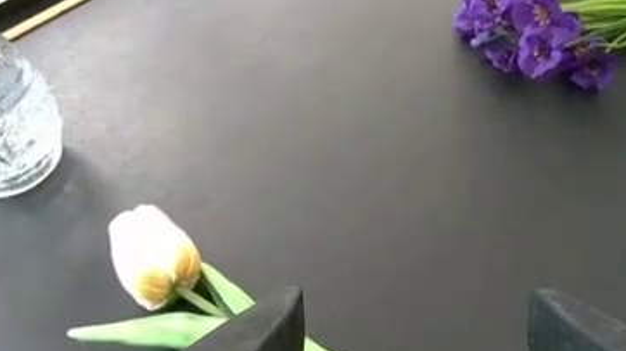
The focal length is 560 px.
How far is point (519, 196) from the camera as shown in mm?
281

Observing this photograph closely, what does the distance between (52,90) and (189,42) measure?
0.094 metres

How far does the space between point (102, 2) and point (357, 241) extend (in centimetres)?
30.7

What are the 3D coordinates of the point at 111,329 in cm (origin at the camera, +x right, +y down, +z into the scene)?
(-8.2, 6.4, 23.6)

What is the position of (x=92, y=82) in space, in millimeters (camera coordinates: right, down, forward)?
(-143, -60, 389)

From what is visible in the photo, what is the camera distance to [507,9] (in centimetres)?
33.7

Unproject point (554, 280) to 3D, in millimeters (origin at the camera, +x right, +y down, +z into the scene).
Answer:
(111, 48, 244)

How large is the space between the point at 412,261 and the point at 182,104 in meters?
0.183

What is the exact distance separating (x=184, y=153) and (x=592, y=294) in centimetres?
22.9

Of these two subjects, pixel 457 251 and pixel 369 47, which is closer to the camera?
pixel 457 251

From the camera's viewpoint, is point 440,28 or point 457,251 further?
point 440,28

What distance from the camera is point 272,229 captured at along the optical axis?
11.21 inches

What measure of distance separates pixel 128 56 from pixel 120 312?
0.677ft

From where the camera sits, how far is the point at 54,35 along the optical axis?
435 millimetres

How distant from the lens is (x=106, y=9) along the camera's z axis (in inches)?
17.82

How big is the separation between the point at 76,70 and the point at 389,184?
0.774ft

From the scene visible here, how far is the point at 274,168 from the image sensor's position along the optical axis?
31.4 centimetres

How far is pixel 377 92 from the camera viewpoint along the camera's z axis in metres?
0.351

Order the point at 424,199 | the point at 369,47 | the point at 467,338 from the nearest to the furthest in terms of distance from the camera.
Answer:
the point at 467,338 → the point at 424,199 → the point at 369,47

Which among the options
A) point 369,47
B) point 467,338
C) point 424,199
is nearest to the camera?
point 467,338

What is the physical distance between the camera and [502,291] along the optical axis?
0.244 meters

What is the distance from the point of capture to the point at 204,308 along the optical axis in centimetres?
24.7

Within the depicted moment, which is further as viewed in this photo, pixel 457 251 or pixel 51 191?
pixel 51 191
